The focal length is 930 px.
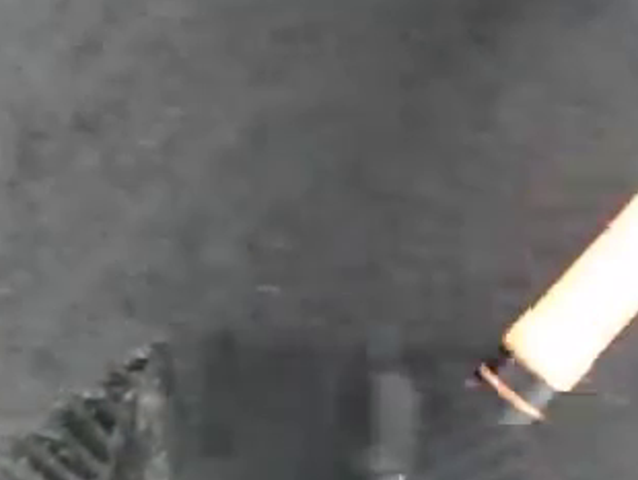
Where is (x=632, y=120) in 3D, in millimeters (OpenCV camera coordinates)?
(40, -15, 122)

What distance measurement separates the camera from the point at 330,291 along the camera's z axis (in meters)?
0.126

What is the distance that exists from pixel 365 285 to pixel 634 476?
0.152 feet

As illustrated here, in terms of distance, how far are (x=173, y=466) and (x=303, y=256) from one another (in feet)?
0.117

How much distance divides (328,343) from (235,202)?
23mm

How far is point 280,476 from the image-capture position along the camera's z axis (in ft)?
0.434

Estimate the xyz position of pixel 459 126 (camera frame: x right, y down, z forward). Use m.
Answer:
(0.018, -0.015, 0.122)

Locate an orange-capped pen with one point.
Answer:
(601, 291)

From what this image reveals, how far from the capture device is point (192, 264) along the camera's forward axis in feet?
0.411

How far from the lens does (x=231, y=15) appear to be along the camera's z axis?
117mm

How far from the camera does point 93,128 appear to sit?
0.120 meters

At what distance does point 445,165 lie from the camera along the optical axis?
0.123 m

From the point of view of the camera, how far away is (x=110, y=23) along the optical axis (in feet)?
0.383

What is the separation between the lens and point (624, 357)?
129mm
